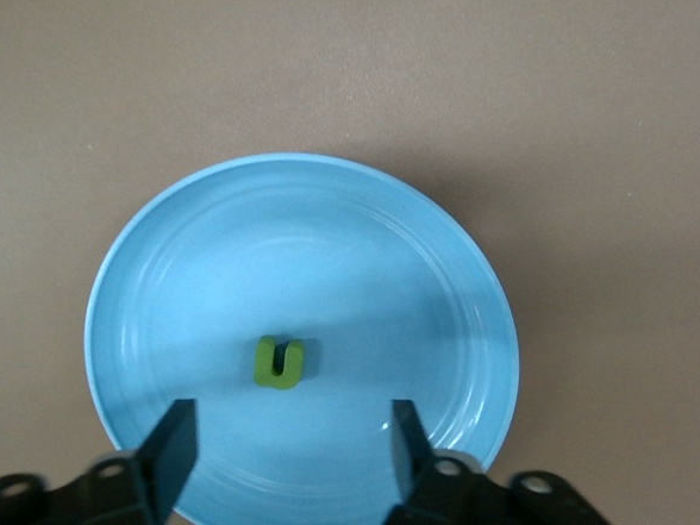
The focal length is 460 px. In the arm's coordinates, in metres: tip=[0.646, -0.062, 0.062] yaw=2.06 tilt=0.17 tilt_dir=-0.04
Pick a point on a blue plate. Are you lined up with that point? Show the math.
Blue plate: pixel (176, 263)
Spot straight below the gripper: (312, 343)
Offset right in the picture ≈ -0.064 m
Offset up in the picture ≈ 0.040 m
Picture right, in the arm's axes = (cos(yaw), sin(yaw)) = (cos(2.06), sin(2.06)) = (-0.470, 0.883)
Picture up, in the arm's axes = (-sin(yaw), cos(yaw)) = (-0.883, -0.470)
Move = offset right × picture right + offset up × picture up = -0.064 × (-0.470, 0.883) + 0.040 × (-0.883, -0.470) = (-0.005, -0.075) m
New position = tip + move = (0.646, -0.062) + (-0.005, -0.075) = (0.641, -0.137) m
Distance to move = √((-0.005)² + (-0.075)²) = 0.075 m
Lined up (within 0.02 m)? 0.075 ≥ 0.02, so no
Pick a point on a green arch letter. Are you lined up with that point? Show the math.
Green arch letter: pixel (280, 363)
Spot straight below the gripper: (312, 343)
Offset right in the picture ≈ -0.016 m
Offset up in the picture ≈ -0.011 m
Picture right, in the arm's axes = (cos(yaw), sin(yaw)) = (cos(2.06), sin(2.06)) = (-0.470, 0.883)
Picture up, in the arm's axes = (-sin(yaw), cos(yaw)) = (-0.883, -0.470)
Move = offset right × picture right + offset up × picture up = -0.016 × (-0.470, 0.883) + (-0.011) × (-0.883, -0.470) = (0.017, -0.009) m
New position = tip + move = (0.646, -0.062) + (0.017, -0.009) = (0.663, -0.071) m
Distance to move = √(0.017² + (-0.009)²) = 0.019 m
Lined up (within 0.02 m)? 0.019 < 0.02, so yes
